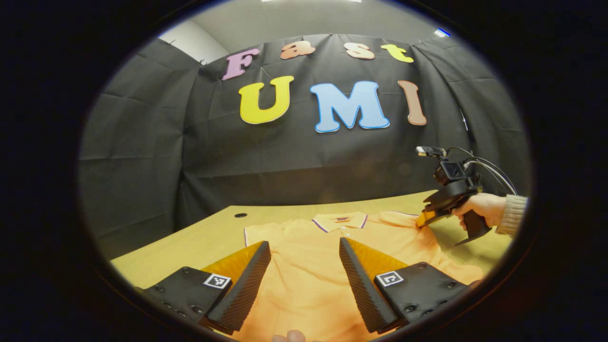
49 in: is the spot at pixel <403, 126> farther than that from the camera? No
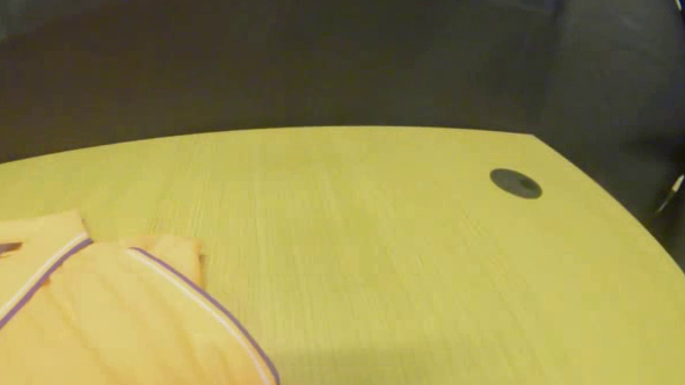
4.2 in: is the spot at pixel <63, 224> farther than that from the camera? Yes
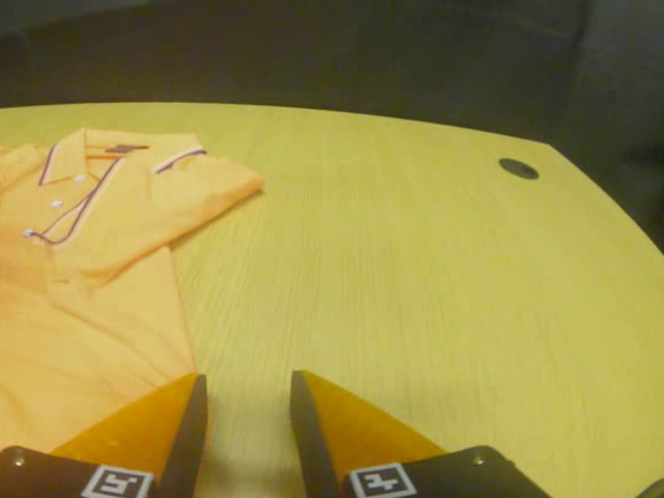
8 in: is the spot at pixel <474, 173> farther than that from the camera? Yes
